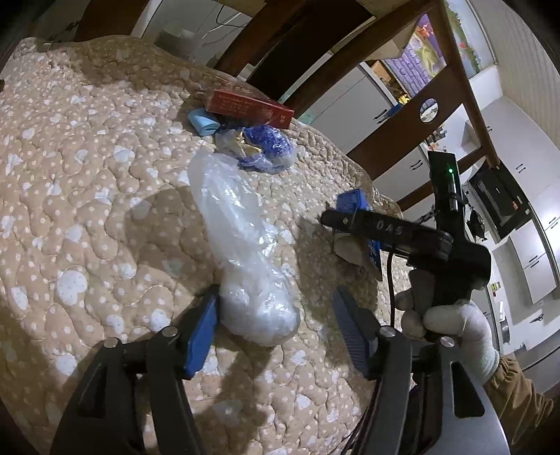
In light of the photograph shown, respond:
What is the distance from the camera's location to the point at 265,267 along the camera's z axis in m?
0.115

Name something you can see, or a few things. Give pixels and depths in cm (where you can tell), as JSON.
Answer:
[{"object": "red box", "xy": [249, 107], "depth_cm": 19.9}, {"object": "black oven", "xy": [497, 200]}]

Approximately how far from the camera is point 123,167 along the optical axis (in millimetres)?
123

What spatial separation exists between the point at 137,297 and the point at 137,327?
0.017 meters

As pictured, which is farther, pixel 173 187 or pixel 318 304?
pixel 318 304

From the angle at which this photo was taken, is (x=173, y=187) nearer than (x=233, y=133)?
Yes

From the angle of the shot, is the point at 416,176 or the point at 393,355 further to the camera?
the point at 416,176

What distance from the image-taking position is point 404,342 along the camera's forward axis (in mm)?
66

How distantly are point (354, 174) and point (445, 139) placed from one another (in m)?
2.905

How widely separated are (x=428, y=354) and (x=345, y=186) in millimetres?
288

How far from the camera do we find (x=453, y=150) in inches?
83.25

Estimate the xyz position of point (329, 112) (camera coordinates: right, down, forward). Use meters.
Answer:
(0.375, -0.901, 1.397)

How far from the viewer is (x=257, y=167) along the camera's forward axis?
21.5 cm

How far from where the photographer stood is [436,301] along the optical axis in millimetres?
115

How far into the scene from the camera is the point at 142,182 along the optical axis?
0.128 metres

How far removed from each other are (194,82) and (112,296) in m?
0.251

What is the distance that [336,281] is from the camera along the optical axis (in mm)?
219

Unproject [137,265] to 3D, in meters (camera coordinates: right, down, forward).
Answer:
(-0.081, 0.018, 0.103)
